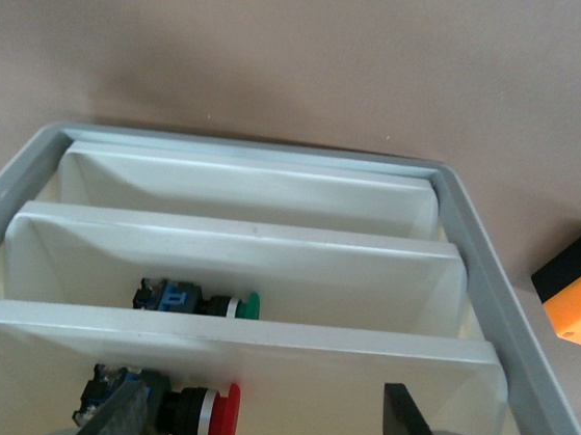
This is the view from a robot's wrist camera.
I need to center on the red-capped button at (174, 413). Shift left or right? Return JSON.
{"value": "left"}
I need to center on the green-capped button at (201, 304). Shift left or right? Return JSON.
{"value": "left"}
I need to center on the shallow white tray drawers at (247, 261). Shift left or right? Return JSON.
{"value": "left"}
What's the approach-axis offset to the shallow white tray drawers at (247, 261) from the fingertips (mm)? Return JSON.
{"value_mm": 86}
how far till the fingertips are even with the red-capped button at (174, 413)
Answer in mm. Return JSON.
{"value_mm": 38}
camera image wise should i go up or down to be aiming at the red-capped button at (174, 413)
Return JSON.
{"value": "down"}
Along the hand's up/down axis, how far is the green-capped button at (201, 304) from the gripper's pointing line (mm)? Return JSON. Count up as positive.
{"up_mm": 21}
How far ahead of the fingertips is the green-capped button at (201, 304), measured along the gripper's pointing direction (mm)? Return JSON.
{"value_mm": 97}
